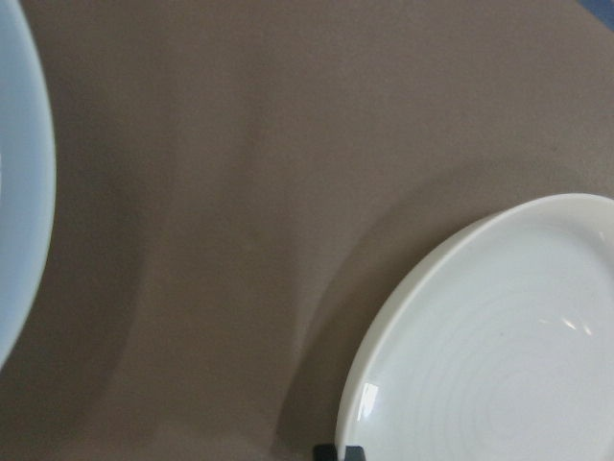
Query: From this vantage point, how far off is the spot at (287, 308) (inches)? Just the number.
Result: 6.2
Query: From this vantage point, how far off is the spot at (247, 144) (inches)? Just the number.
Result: 5.7
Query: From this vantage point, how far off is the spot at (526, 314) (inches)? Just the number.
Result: 7.5
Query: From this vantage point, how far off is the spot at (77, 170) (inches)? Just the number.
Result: 5.0
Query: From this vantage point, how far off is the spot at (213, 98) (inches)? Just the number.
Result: 5.5
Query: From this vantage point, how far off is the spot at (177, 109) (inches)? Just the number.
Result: 5.3
